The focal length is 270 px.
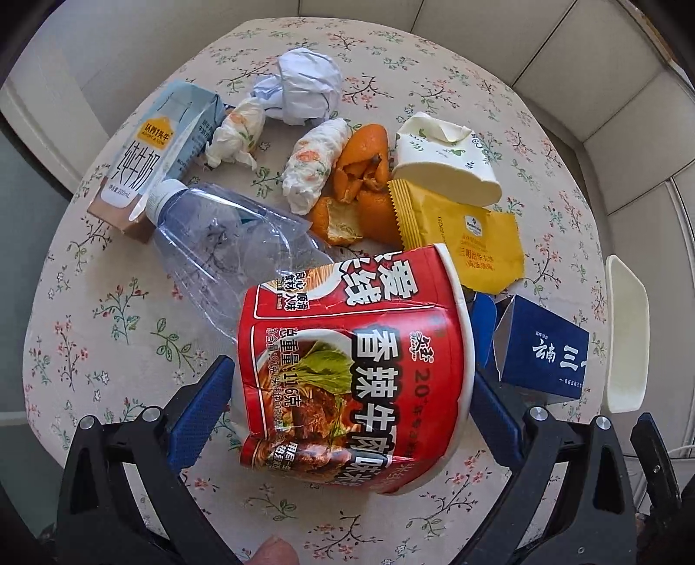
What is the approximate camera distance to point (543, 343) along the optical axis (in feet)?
0.457

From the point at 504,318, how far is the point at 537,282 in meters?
0.098

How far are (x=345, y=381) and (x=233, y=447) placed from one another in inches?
4.25

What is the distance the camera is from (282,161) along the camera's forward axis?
185 mm

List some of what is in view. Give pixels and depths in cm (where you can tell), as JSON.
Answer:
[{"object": "clear plastic bottle", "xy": [226, 244]}, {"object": "paper cup", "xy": [443, 161], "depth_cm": 15.9}, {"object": "milk carton", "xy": [152, 157], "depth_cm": 13.4}, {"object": "yellow wrapper", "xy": [456, 230], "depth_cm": 16.1}, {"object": "crushed red noodle cup", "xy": [352, 370], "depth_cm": 8.8}]

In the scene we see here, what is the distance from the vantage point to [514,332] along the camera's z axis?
137 mm

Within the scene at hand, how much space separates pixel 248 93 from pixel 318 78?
9.9 centimetres

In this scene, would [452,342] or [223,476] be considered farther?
[223,476]

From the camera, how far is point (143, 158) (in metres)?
0.131

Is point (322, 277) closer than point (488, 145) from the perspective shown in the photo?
Yes

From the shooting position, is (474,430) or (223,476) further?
(474,430)

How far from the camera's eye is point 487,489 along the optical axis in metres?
0.146

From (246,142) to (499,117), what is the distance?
303 millimetres

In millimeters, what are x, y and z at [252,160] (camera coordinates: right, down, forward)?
(-67, -88, 169)

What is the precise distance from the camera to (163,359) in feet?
0.455

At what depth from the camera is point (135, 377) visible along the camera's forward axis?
0.430 feet

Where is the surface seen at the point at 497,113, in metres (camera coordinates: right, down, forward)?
(0.194, -0.219, 0.252)

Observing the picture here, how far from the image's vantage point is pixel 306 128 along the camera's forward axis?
0.196 m
